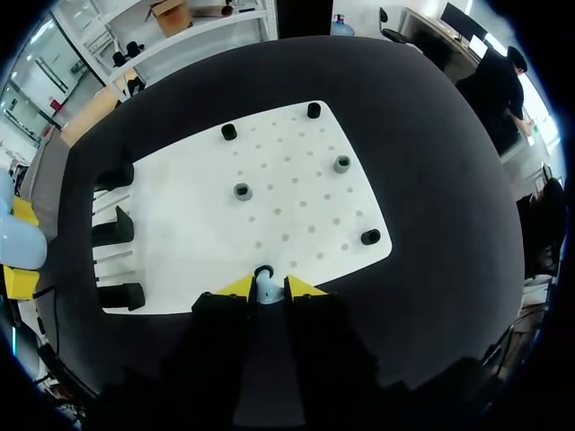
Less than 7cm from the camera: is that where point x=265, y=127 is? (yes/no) no
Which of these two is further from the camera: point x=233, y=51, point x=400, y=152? Point x=233, y=51 is more distant.
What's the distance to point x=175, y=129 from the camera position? Roughly 17.7cm from the viewpoint.
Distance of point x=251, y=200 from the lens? That's 14.5cm.
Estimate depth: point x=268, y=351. That's 11.6cm.
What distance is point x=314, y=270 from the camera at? 12.9cm from the camera.
